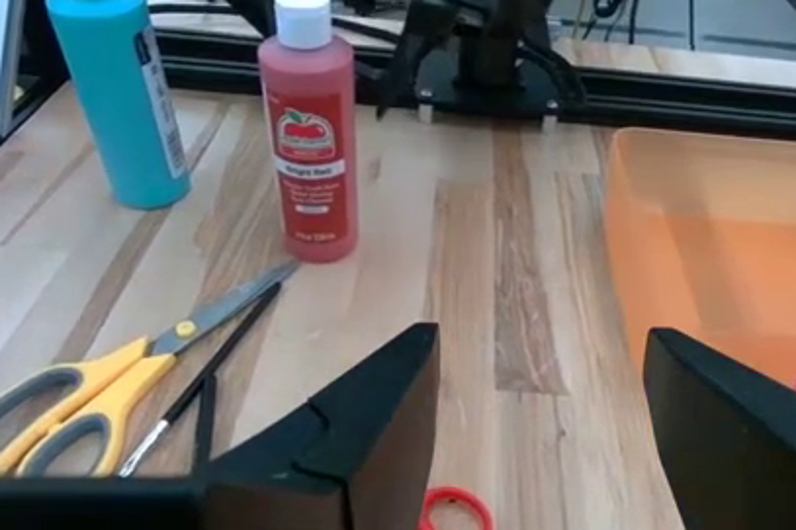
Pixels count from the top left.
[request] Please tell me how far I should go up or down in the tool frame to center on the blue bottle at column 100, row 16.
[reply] 5.2cm up.
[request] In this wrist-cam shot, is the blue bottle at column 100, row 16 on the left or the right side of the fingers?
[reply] Left.
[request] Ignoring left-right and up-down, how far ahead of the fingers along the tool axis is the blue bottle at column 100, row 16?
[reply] Approx. 26.6cm.
